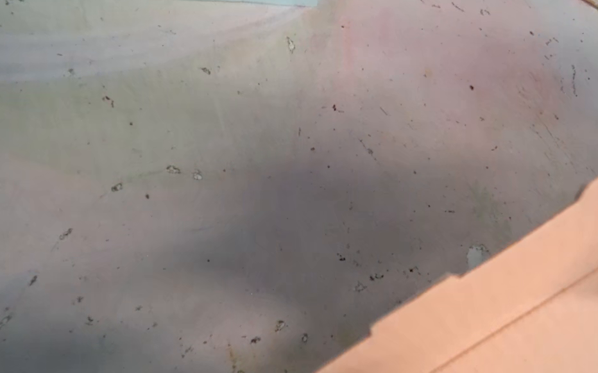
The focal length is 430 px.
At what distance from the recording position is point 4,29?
0.586 feet

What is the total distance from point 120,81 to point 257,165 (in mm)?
61

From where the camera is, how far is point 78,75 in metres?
0.181

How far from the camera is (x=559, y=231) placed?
0.090 metres

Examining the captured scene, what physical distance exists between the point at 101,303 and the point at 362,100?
0.149 metres

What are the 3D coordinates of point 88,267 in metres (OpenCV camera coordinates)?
(-0.071, 0.027, 0.153)

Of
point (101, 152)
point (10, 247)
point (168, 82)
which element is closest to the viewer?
point (10, 247)

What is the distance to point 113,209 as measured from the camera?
164 mm

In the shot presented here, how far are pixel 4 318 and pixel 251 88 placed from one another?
0.410 feet

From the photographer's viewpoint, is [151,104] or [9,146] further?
[151,104]

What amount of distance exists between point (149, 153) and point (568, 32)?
33.6cm

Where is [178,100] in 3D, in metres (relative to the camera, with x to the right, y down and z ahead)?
(-0.049, -0.032, 0.191)

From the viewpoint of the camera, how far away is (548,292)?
0.105 metres

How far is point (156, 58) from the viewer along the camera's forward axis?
19.6 centimetres

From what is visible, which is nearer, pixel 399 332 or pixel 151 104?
pixel 399 332

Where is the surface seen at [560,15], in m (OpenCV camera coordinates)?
(0.212, -0.127, 0.346)

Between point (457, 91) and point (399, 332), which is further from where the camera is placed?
point (457, 91)

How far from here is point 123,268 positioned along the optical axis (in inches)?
6.16

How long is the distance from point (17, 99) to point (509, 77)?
27.2 centimetres

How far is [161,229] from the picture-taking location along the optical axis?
0.167m

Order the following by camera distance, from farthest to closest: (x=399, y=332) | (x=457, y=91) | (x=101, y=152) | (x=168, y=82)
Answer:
(x=457, y=91) → (x=168, y=82) → (x=101, y=152) → (x=399, y=332)

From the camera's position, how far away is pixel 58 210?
0.517 ft

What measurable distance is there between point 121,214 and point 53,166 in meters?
0.027
